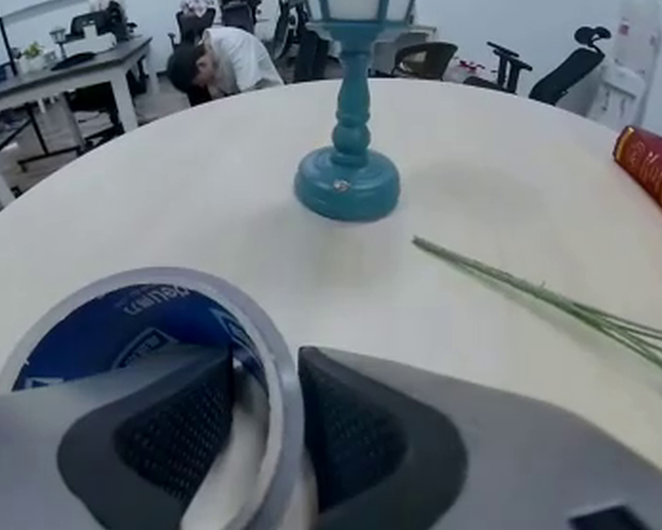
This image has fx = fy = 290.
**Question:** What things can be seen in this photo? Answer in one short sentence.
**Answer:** A gripper holding a roll of tape, a round table, a teal lantern-like object, green stems, a red package, a person, desks and office chairs are in view.

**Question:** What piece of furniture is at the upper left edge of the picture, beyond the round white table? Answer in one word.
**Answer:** Desk

**Question:** Does the point at (92,264) appear closer to the camera than the point at (468,23) in this picture?
**Answer:** Yes

**Question:** What's the range from the camera to the blue printed core near (107,321)?
**Answer:** 95 millimetres

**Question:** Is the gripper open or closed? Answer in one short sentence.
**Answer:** The gripper is nearly closed, with its jaws pinching the wall of a ring-shaped roll.

**Question:** The point at (193,138) is how far from the camera?
**Answer:** 258 millimetres

